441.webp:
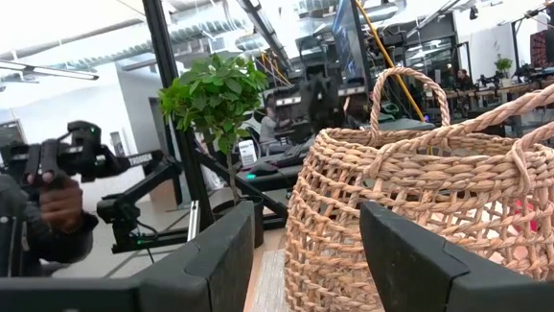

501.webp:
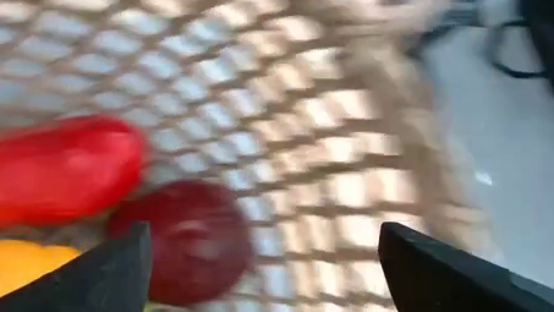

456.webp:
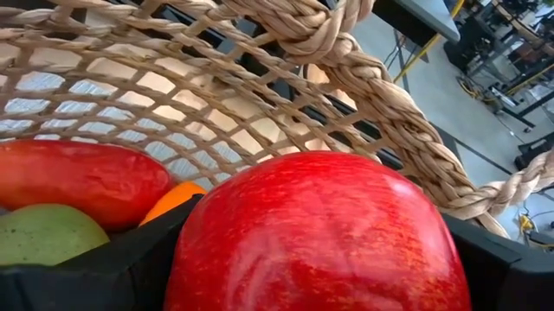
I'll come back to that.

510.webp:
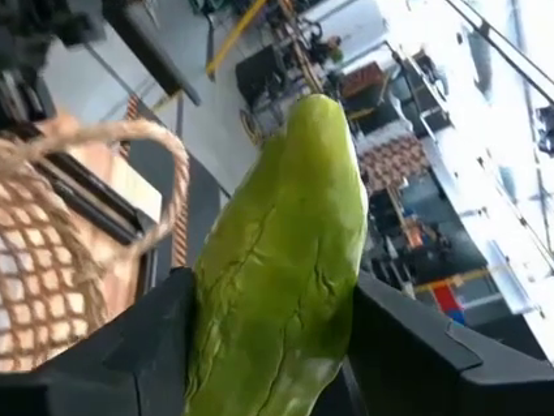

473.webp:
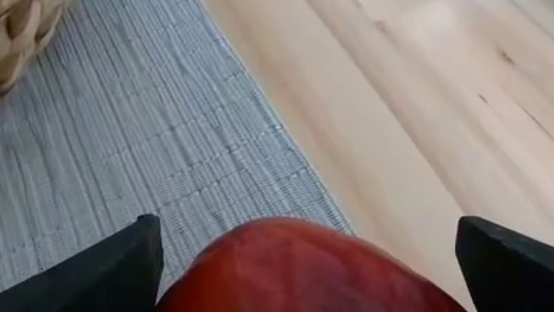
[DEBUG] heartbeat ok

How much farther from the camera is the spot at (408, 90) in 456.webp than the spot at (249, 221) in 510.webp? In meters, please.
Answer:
2.80 m
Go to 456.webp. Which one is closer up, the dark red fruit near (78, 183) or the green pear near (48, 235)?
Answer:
the green pear
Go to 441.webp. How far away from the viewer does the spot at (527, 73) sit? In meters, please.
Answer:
4.20 m
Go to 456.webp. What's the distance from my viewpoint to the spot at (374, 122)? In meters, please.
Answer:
0.16 m
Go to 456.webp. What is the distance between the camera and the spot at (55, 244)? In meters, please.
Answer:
0.14 m
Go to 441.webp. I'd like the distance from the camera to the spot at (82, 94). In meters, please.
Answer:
5.25 m
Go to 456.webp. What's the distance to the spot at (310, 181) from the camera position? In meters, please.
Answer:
0.07 m
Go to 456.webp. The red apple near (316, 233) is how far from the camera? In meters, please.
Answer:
0.06 m
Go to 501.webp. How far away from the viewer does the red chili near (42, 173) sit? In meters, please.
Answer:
0.20 m
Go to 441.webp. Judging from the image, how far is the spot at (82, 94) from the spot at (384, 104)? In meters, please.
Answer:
5.39 m
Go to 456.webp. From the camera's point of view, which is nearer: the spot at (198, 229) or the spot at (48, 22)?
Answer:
the spot at (198, 229)
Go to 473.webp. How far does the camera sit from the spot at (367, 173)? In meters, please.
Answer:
0.16 m
